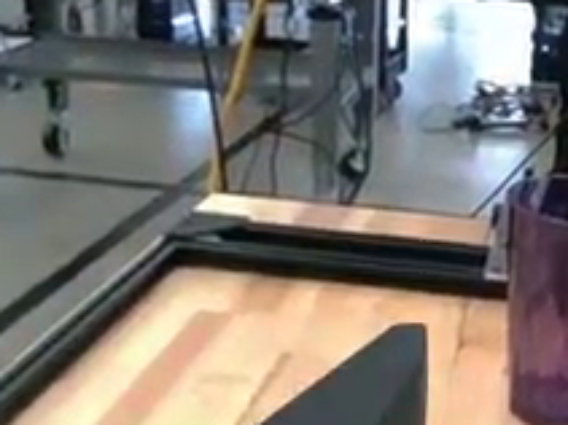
point (22, 391) depth estimate: 63.1 cm
point (423, 143) vs point (20, 385) farther: Point (423, 143)
point (520, 391) depth from viewpoint: 57.2 cm
closer one (point (480, 415), point (65, 289)): Point (480, 415)
point (173, 294) depth from viewpoint: 78.0 cm
